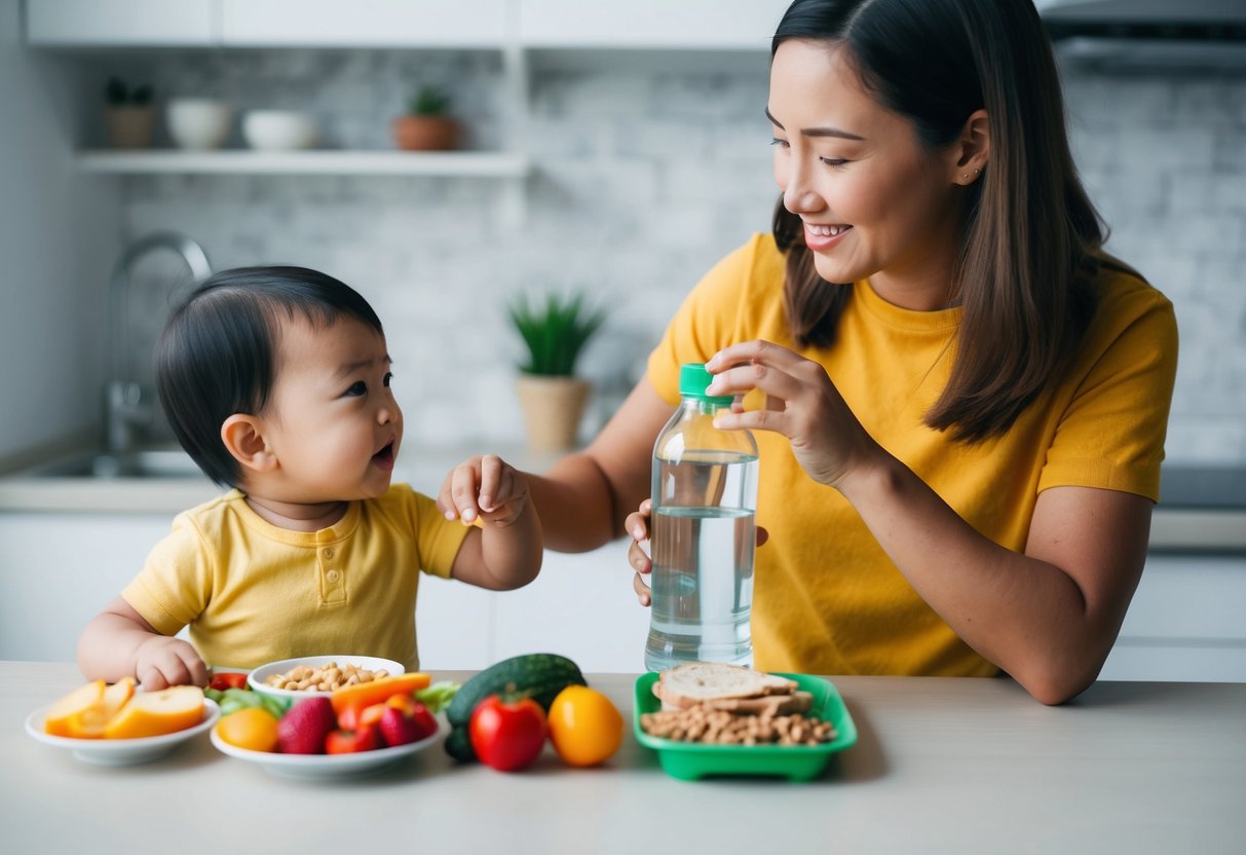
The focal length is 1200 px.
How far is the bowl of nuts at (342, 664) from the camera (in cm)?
102.3
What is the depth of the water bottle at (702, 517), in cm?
135.6
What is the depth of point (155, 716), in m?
0.929
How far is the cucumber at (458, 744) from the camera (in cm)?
93.4
